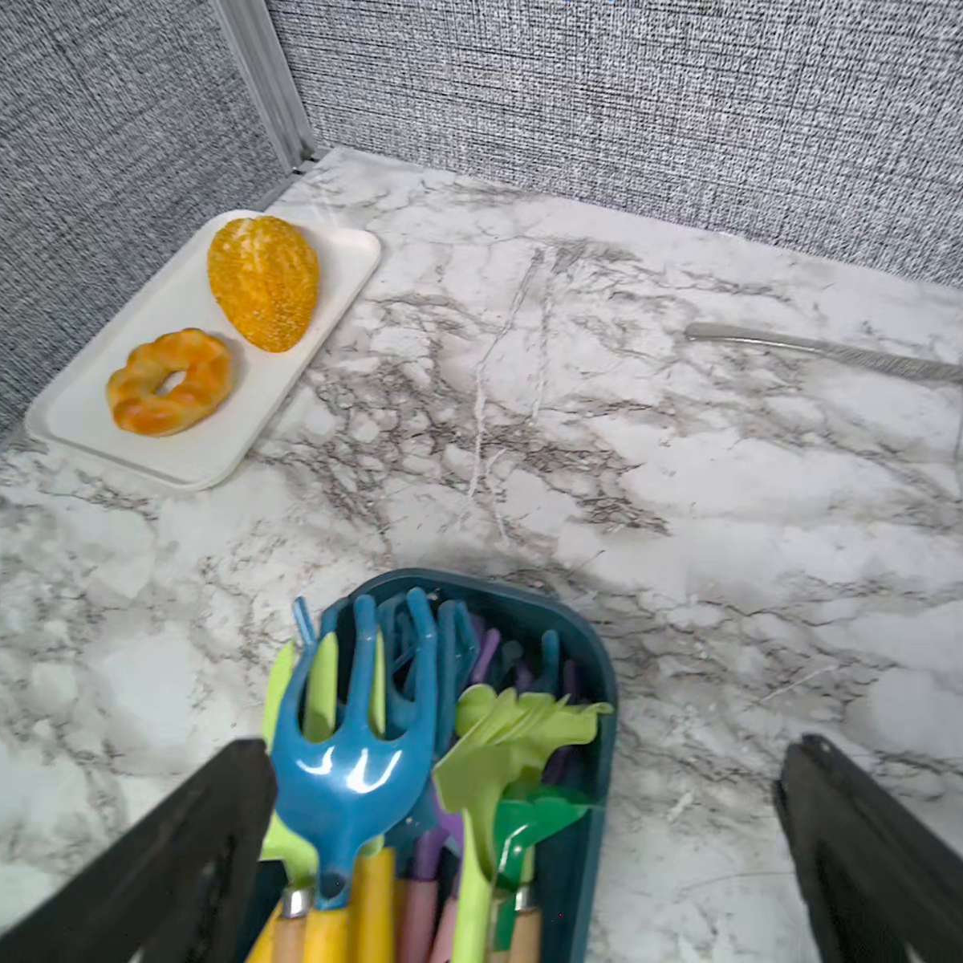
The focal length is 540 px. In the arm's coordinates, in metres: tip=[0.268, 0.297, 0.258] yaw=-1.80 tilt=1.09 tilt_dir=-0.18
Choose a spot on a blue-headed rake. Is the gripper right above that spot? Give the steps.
Blue-headed rake: at (349, 765)
Going straight down, the gripper lands at: (566, 843)
Gap right in the picture ~ -0.089 m
Gap up in the picture ~ 0.022 m
Picture right, in the arm's axes = (cos(yaw), sin(yaw)) = (cos(-1.80), sin(-1.80)) = (-0.227, -0.974)
Picture up, in the arm's axes = (-sin(yaw), cos(yaw)) = (0.974, -0.227)
Move = gap right * picture right + gap up * picture up = -0.089 * (-0.227, -0.974) + 0.022 * (0.974, -0.227) = (0.042, 0.082) m
Target = tip + move = (0.268, 0.297) + (0.042, 0.082) = (0.310, 0.379) m
Length of the move = sqrt(0.042**2 + 0.082**2) = 0.092 m
Lined up (within 0.02 m)? 0.092 >= 0.02, so no
